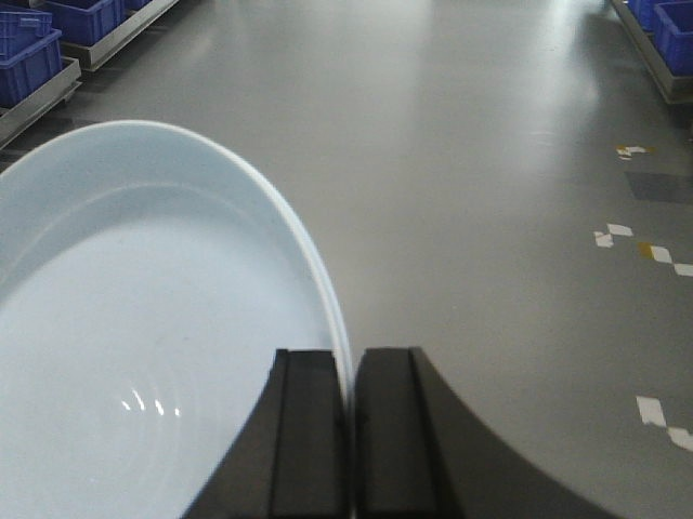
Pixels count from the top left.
I want to know how far the spot at [322, 94] is from the plate at [142, 325]. I need it in mm. 2311 mm
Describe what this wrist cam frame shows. A large, smooth, pale round dish-like object sits at the lower left by the dark gripper fingers, above a grey floor with blue bins at the top edges and some white and yellow markings on the right.
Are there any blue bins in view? Yes, near the top corners
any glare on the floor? Yes, soft reflections toward the top
What's the as-the-crow-flies distance from the spot at [216, 394] to the spot at [96, 152] (mm)? 82 mm
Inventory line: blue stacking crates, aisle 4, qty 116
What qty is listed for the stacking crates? 116 crates
